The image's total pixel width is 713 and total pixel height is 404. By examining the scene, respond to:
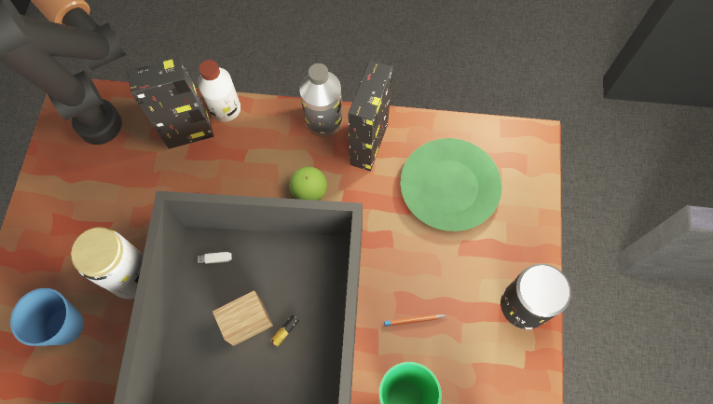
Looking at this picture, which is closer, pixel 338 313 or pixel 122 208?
pixel 338 313

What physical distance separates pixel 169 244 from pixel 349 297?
293 mm

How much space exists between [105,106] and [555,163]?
76.5cm

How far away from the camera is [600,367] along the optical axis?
1744 mm

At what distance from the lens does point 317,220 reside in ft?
2.946

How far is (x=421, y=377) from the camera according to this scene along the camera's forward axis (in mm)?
819

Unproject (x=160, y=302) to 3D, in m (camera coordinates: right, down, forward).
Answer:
(-0.287, 0.148, 0.870)

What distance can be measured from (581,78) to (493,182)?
1.311 m

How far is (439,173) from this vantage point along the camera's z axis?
0.997 m

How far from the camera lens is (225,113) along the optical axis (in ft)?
3.332

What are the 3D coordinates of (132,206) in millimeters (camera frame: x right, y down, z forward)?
(-371, 8, 984)

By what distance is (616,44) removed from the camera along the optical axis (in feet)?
7.053

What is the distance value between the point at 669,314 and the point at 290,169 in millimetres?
1367

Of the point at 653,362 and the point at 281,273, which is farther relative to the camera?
the point at 653,362

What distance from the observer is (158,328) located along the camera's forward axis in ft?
2.850

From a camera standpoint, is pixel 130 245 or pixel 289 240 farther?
pixel 289 240

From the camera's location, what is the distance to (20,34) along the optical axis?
62.7cm
